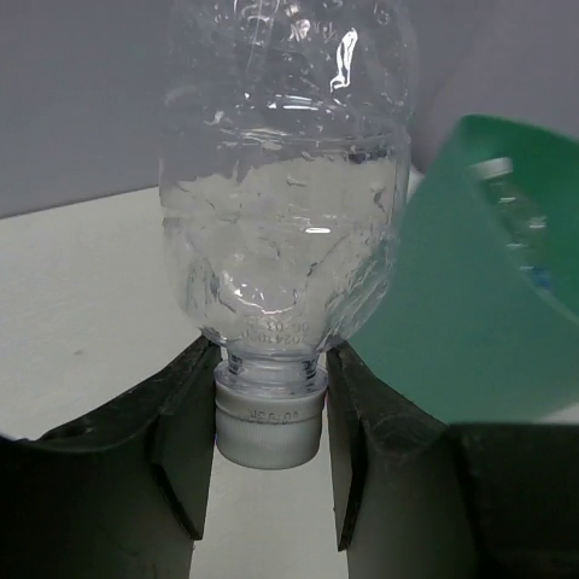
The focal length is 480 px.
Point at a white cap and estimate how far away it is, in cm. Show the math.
Pixel: (264, 433)
Edge pixels: (265, 469), (270, 398)
Size in pixels = √((270 − 265)² + (469 − 398)²) = 71 px
Actual size ≈ 1.6 cm
Distance = focal length × actual size ÷ size in pixels = 480 × 1.6 ÷ 71 = 10.8 cm
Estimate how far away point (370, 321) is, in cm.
43.4
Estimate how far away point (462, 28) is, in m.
0.659
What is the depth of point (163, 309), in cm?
46.4
